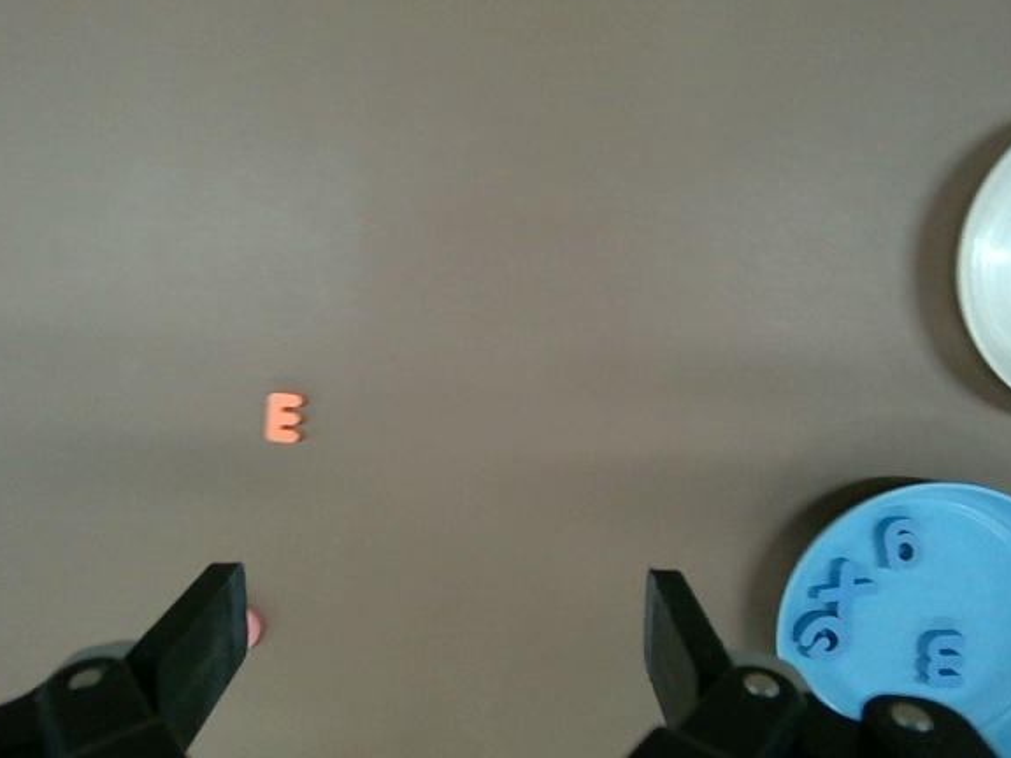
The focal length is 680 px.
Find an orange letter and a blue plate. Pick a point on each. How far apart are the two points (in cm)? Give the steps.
Orange letter: at (283, 416), depth ≈ 43.6 cm
Blue plate: at (915, 599), depth ≈ 44.1 cm
Difference in the image plane ≈ 42.8 cm
Depth difference = 44.1 - 43.6 = 0.5 cm
Straight-line distance = √(difference in the image plane² + depth difference²) = √(42.8² + 0.5²) = 42.8 cm
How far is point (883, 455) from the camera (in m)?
0.44
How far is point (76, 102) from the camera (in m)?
0.43
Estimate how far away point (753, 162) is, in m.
0.43
